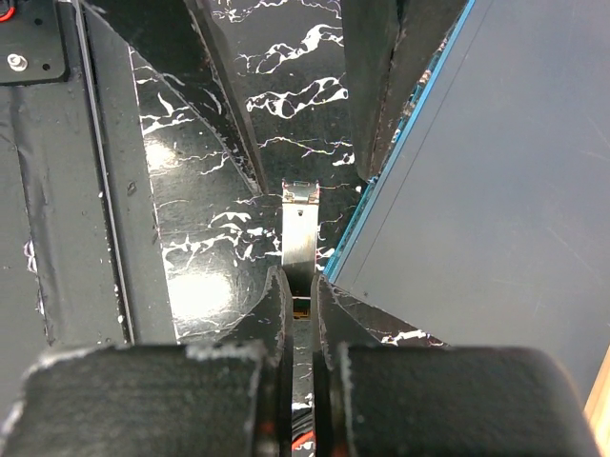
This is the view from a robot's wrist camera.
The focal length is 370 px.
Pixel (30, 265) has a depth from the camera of 319 mm.
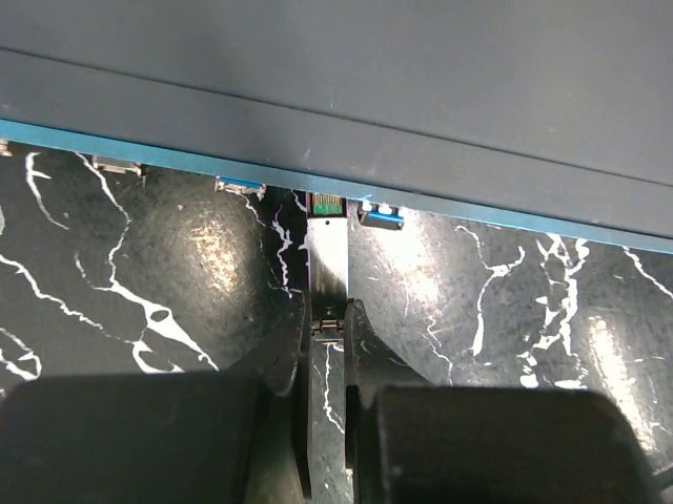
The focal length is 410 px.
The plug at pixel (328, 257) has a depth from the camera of 141 mm.
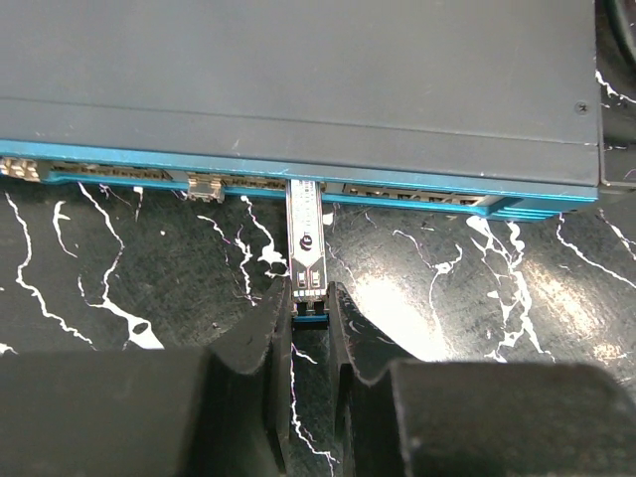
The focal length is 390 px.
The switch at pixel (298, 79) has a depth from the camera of 144 mm.
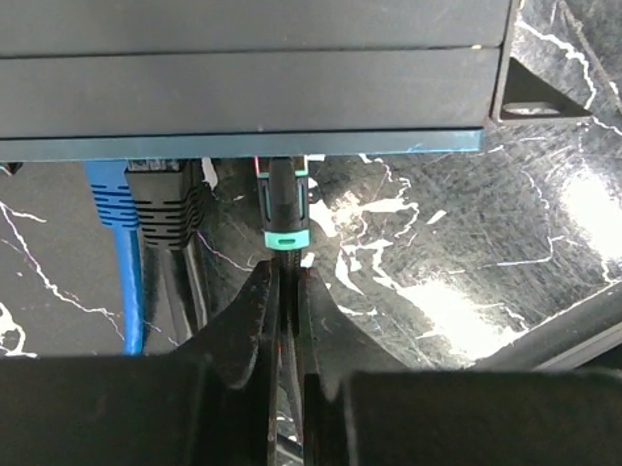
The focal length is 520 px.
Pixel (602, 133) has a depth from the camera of 146 mm.
